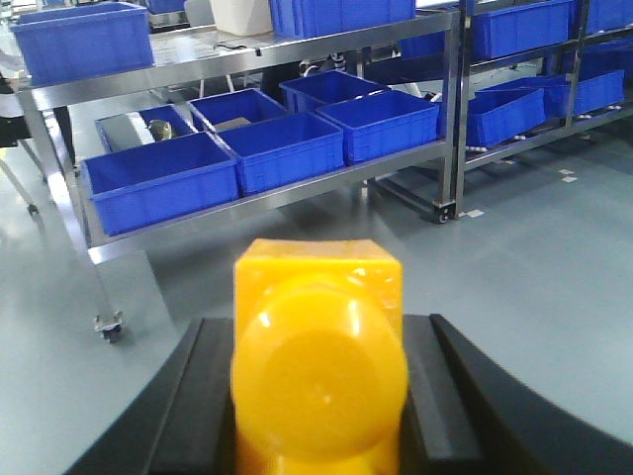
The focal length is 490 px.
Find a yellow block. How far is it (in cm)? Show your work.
Pixel: (319, 381)
Edges: (233, 357), (405, 357)
Apparent span = 405 − 233 = 172 px
Physical span ≈ 2.9 cm
Distance from the camera = focal length × physical span / apparent span = 490 × 2.9 / 172 = 8.3 cm
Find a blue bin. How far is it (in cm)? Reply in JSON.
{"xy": [75, 44], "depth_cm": 132.7}
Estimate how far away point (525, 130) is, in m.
2.368
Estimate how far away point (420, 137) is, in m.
2.007
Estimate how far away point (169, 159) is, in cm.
187.2
